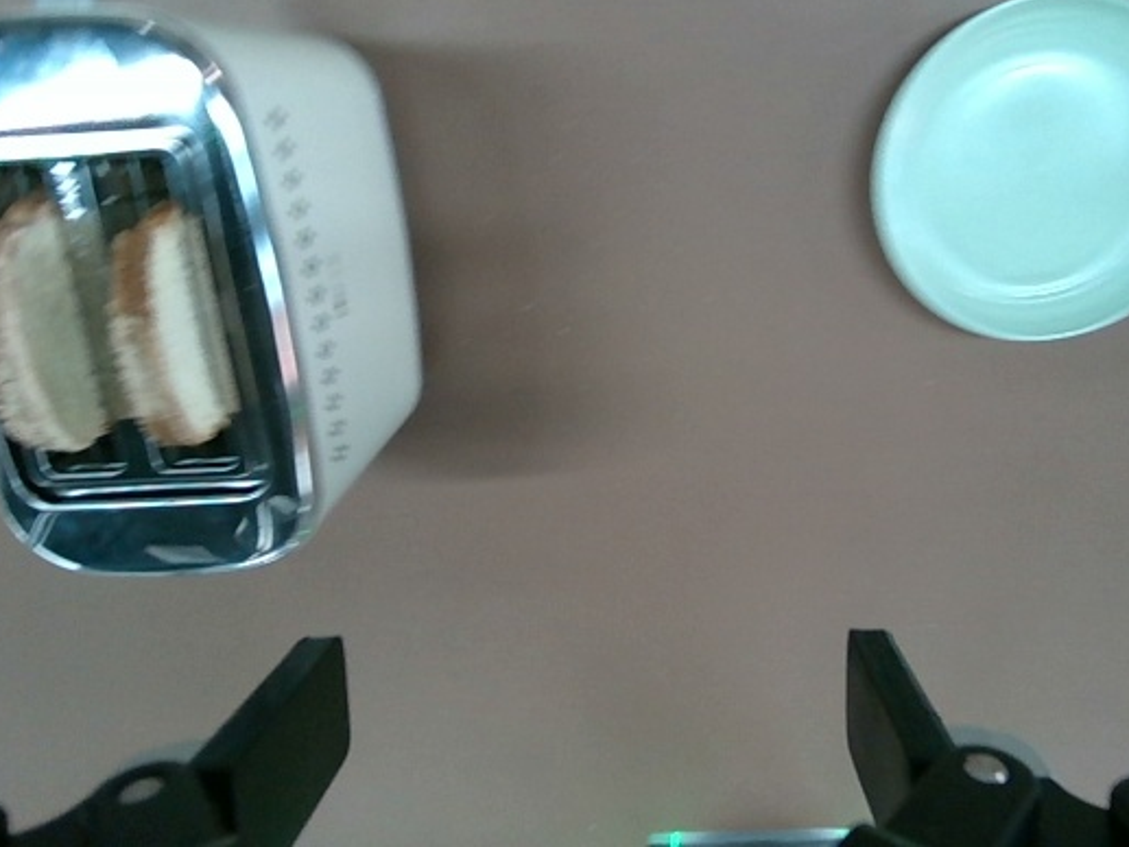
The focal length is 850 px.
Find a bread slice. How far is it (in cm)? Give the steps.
Pixel: (29, 343)
Endpoints: (2, 219), (55, 451)
Size in pixels = sqrt((55 - 2)**2 + (451 - 219)**2) = 238 px
Physical size ~ 9.4 cm
Depth = focal length * physical size / size in pixels = 850 * 9.4 / 238 = 33.6 cm
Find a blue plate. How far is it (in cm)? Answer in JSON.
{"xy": [1053, 169], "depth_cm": 49.8}
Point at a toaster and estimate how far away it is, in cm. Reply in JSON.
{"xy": [103, 114], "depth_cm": 32.9}
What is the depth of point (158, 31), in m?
0.32
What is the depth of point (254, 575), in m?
0.60
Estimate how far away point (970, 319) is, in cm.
51.6
